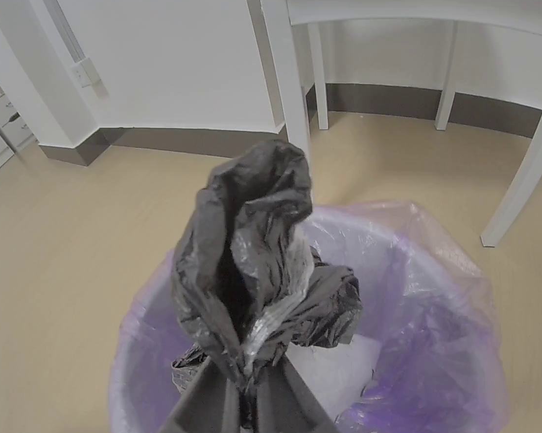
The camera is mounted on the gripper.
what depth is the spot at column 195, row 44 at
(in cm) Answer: 45cm.
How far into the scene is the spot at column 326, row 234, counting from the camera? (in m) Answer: 0.19m.
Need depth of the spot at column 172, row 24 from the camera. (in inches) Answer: 17in.
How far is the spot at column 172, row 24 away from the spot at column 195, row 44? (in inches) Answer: 3in.
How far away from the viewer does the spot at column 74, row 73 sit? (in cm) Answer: 60cm.
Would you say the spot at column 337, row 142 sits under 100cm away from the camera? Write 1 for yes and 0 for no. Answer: 1
